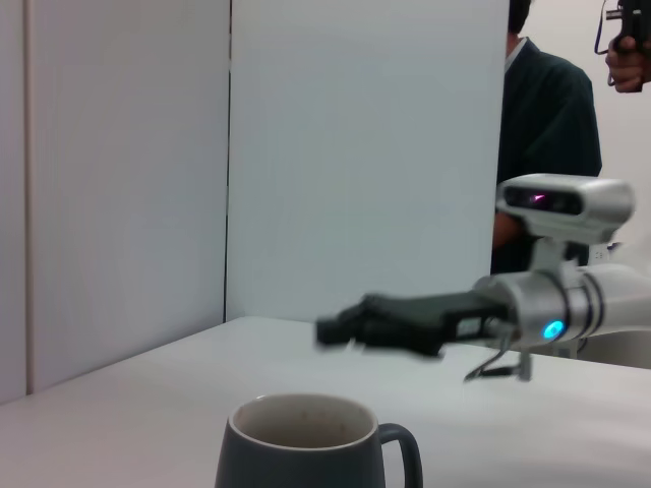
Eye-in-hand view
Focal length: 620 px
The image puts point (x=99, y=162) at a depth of 68.1 cm.
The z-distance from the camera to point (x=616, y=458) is 51.2 cm.
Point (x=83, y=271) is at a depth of 67.1 cm.
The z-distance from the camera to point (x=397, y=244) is 92.4 cm.
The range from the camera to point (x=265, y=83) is 95.1 cm.
